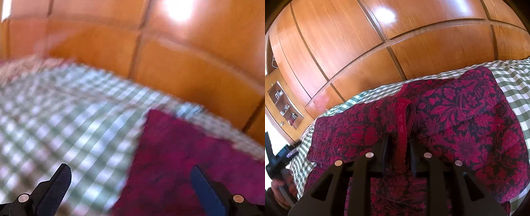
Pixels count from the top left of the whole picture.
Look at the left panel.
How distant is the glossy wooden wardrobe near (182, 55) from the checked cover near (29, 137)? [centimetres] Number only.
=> 36.9
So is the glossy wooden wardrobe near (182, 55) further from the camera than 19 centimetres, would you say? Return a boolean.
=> True
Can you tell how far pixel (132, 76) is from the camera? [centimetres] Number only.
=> 43.7
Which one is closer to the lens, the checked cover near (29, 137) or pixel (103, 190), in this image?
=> pixel (103, 190)
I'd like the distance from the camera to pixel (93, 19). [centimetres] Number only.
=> 38.9
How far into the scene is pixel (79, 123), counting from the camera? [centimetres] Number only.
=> 26.6
